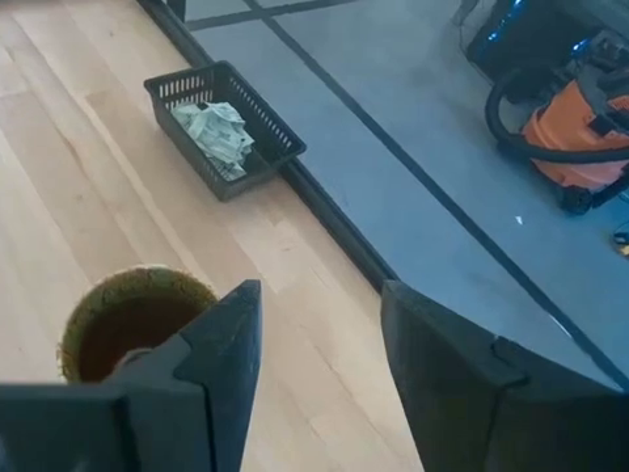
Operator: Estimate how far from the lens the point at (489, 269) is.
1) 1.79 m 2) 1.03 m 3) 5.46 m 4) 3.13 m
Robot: 1
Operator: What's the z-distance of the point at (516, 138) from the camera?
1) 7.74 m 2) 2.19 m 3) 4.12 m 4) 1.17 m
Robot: 2
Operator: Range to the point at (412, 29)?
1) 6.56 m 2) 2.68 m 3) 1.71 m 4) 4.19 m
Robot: 2
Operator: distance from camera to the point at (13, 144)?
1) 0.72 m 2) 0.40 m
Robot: 2
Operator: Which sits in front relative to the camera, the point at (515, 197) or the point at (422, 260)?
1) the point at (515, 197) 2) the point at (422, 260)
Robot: 2
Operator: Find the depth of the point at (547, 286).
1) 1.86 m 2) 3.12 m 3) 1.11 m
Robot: 1
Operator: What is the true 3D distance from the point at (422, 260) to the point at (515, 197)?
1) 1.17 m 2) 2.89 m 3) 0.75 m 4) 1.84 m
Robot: 3
